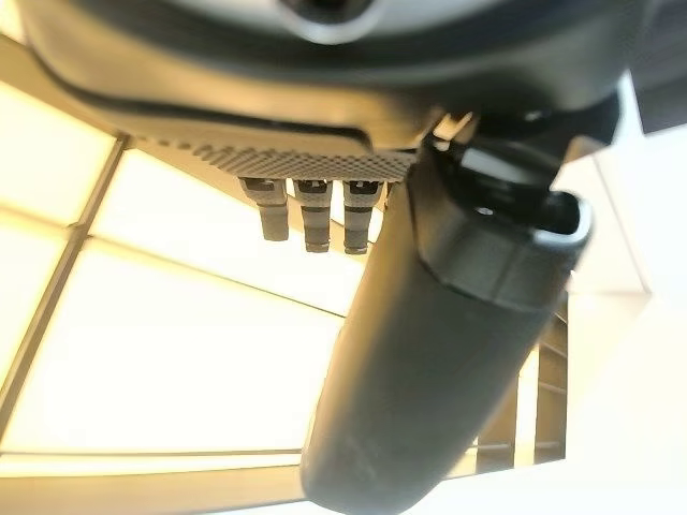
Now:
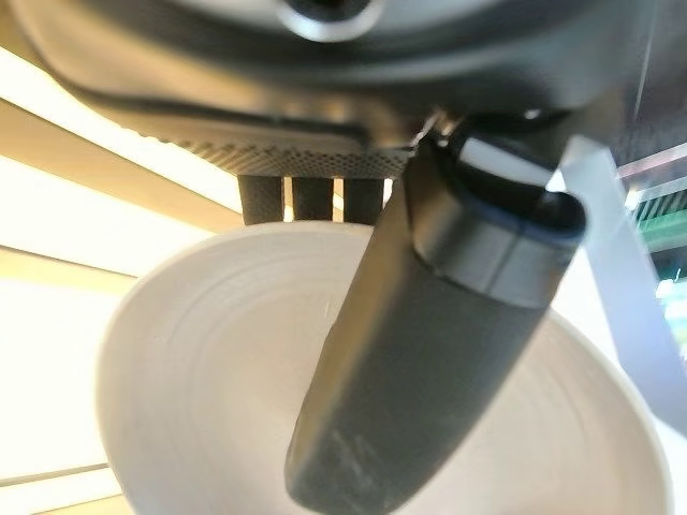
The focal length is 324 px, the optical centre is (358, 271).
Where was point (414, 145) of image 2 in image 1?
on the gripper
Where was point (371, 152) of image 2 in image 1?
on the gripper
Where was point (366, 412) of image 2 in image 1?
moved
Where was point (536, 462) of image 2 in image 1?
out of view
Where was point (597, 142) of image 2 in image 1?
on the gripper
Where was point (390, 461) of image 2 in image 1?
moved
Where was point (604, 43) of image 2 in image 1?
on the gripper
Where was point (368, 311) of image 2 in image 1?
moved
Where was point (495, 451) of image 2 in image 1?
out of view
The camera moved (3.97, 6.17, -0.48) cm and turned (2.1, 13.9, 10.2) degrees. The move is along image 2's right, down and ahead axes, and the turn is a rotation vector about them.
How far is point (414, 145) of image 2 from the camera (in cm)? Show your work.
Match in image 1: it moves with the camera, so can't triangulate
Estimated depth ≈ 5.9 cm
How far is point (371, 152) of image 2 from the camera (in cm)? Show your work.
Match in image 1: it moves with the camera, so can't triangulate
Estimated depth ≈ 6.2 cm
